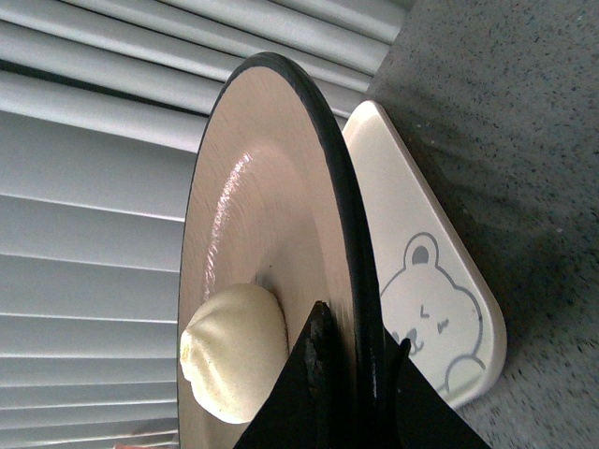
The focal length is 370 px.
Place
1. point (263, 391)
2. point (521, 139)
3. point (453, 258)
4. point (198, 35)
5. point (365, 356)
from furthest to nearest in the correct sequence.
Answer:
point (198, 35) → point (453, 258) → point (521, 139) → point (263, 391) → point (365, 356)

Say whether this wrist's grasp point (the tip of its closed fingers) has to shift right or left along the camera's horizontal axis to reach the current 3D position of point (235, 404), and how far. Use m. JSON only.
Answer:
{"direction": "left", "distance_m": 0.032}

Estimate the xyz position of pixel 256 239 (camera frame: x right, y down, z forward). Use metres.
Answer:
(-0.021, 0.005, 0.186)

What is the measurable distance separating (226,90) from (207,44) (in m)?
0.176

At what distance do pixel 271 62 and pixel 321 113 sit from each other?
0.041 m

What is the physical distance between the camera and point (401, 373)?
0.070 m

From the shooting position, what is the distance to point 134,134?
1.178 feet

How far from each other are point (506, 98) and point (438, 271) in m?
0.105

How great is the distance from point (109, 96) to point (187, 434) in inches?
11.45

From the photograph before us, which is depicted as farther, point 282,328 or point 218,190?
point 218,190

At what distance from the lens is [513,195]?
189 millimetres

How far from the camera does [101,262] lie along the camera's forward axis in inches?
19.58

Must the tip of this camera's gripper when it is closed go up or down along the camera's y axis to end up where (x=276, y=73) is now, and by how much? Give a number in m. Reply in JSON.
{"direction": "up", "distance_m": 0.070}

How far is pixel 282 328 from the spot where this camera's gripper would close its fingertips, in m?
0.058

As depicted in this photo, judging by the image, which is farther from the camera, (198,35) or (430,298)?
(198,35)

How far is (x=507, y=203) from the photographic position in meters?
0.192

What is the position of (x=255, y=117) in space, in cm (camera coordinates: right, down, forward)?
(-1.8, -4.6, 15.4)

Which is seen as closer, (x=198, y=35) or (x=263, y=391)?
(x=263, y=391)

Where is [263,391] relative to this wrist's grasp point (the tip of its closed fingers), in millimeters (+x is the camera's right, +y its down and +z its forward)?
(-21, 38, 37)

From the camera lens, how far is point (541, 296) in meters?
0.166

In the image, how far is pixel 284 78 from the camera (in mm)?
106

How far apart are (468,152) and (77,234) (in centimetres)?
46.4

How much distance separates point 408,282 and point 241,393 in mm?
149

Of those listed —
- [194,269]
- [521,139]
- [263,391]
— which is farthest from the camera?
[194,269]

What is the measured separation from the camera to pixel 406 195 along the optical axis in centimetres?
27.2

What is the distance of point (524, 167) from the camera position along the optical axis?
7.34 inches

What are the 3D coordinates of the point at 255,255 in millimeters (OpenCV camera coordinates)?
(-23, 14, 191)
